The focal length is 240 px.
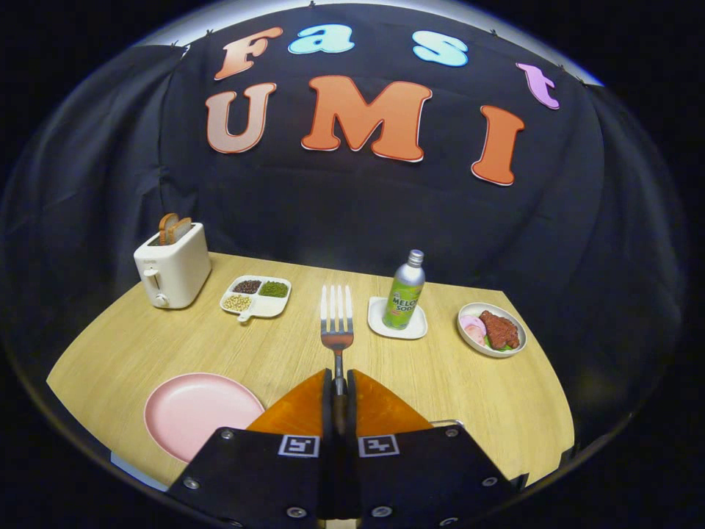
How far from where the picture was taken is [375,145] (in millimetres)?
594

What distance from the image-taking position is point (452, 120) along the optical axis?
0.510 metres

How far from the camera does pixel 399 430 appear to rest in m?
0.071

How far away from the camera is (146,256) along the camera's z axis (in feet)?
1.230

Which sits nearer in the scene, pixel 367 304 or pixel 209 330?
pixel 209 330

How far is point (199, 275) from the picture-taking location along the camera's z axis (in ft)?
1.757

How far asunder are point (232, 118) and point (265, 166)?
0.251 meters

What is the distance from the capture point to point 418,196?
2.171ft

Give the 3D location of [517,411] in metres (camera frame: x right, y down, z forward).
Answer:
(0.326, 0.316, 0.291)

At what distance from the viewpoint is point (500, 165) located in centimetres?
55.5

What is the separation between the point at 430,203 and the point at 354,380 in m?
0.658

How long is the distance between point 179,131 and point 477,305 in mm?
1235

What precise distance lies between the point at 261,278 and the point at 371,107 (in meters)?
0.625

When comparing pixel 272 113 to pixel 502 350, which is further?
pixel 272 113

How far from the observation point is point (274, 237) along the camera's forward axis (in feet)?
2.695

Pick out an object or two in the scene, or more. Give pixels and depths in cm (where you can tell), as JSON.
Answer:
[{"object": "bottle", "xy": [404, 290], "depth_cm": 45.6}, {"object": "toaster", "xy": [172, 266], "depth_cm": 40.8}, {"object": "table", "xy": [158, 345], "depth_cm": 34.6}, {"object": "divided tray", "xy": [255, 295], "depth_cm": 54.3}, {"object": "plate", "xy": [198, 411], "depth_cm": 24.5}, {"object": "fork", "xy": [337, 323]}]

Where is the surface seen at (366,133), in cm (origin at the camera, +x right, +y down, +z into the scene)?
(4.4, -41.8, 57.5)

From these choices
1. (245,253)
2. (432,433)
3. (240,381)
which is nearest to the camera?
(432,433)
